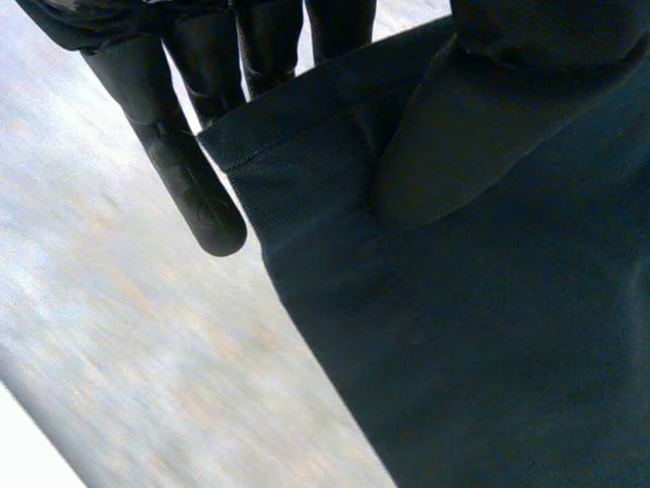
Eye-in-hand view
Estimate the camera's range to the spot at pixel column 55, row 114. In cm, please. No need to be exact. 68 centimeters.
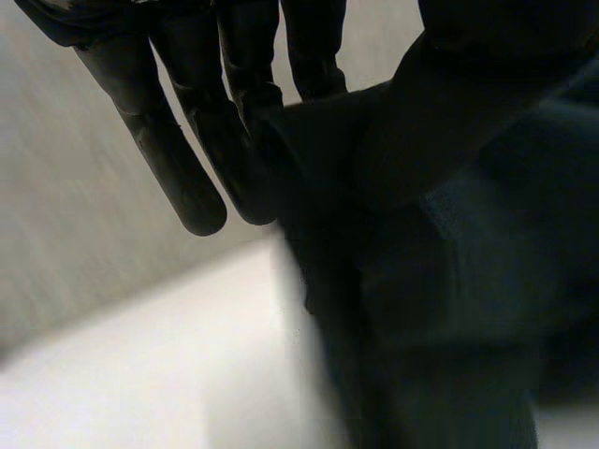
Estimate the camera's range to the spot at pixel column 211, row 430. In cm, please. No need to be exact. 37 centimeters.
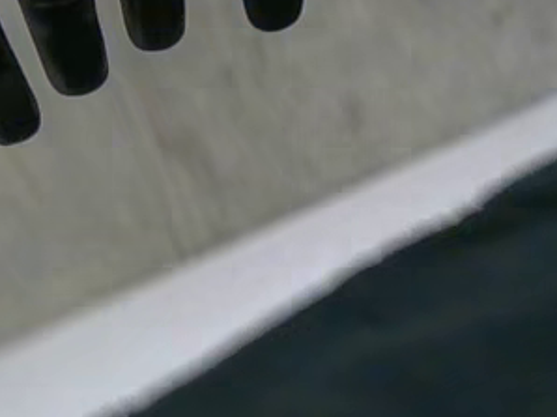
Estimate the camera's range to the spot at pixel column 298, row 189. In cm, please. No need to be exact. 76 centimeters.
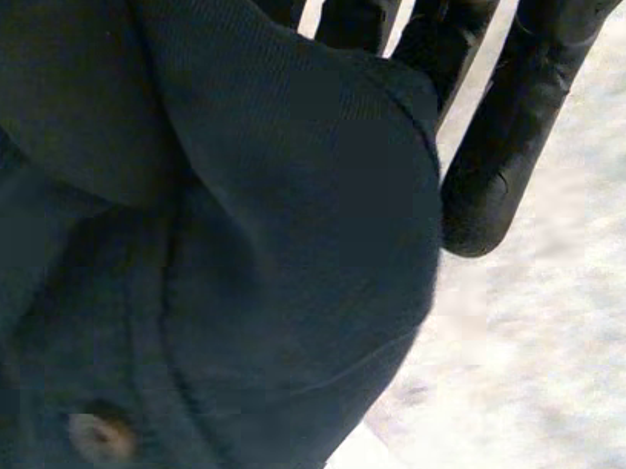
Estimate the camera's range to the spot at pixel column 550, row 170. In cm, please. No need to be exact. 64 centimeters.
